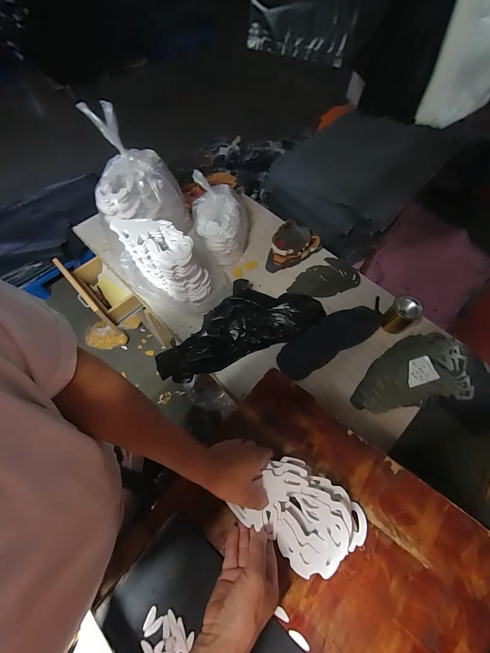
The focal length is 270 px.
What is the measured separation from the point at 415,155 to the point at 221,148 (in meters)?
1.31

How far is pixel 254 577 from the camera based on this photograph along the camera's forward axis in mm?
340

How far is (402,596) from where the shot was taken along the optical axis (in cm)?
41.6

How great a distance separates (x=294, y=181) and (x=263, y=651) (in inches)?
62.13

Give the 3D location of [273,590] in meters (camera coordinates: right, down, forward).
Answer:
(0.039, 0.361, 0.366)

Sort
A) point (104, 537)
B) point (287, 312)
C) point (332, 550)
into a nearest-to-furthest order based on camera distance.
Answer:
point (104, 537)
point (332, 550)
point (287, 312)

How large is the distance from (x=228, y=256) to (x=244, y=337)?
281 mm

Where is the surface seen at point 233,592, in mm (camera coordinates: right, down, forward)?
(-15, 333, 333)

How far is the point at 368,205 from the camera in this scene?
146.0 centimetres

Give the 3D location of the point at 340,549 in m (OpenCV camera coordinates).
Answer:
(0.149, 0.347, 0.420)

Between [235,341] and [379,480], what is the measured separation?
43.5 centimetres

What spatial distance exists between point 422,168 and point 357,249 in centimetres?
43.1

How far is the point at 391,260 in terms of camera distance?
1497mm

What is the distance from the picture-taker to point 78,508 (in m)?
0.28

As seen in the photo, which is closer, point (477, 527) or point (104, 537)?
point (104, 537)

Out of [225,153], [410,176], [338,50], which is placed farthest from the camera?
[225,153]

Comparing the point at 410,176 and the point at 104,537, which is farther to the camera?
the point at 410,176

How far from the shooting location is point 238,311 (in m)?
0.71

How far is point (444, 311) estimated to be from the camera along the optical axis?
4.764ft

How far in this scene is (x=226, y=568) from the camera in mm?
391

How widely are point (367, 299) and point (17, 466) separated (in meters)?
0.84

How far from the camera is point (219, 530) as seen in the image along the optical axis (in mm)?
442

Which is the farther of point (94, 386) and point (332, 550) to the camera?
point (332, 550)
